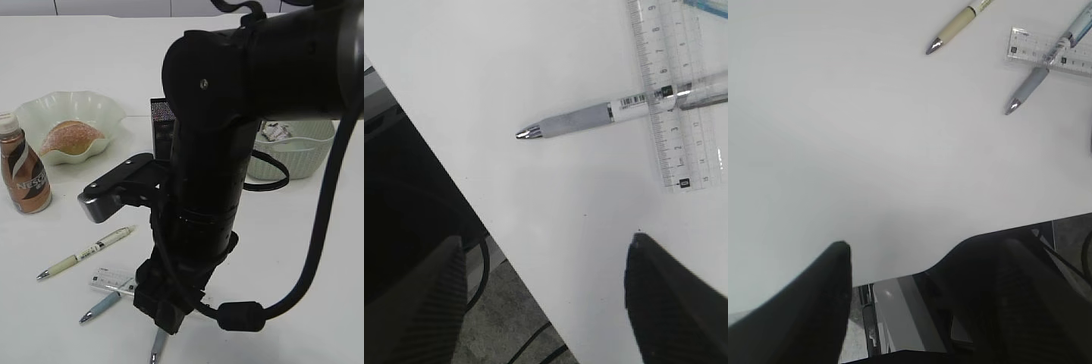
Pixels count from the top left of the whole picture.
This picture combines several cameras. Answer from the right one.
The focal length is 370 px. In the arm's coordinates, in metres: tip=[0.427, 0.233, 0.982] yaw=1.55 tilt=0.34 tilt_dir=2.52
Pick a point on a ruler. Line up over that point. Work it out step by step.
Ruler: at (1086, 59)
Where the gripper would land: (874, 183)
Gap right in the image ≈ 0.205 m
Gap up in the image ≈ 0.118 m
Image right, in the arm's axes = (cos(yaw), sin(yaw)) = (cos(1.55), sin(1.55)) = (0.021, 1.000)
Image up, in the arm's axes = (-sin(yaw), cos(yaw)) = (-1.000, 0.021)
Move = gap right · image right + gap up · image up = 0.205 · (0.021, 1.000) + 0.118 · (-1.000, 0.021) = (-0.114, 0.207) m
Target = tip + move = (0.427, 0.233) + (-0.114, 0.207) = (0.313, 0.440) m
Length of the move = √((-0.114)² + 0.207²) = 0.236 m
Lined up to begin with (within 0.02 m)? 0.236 ≥ 0.02, so no
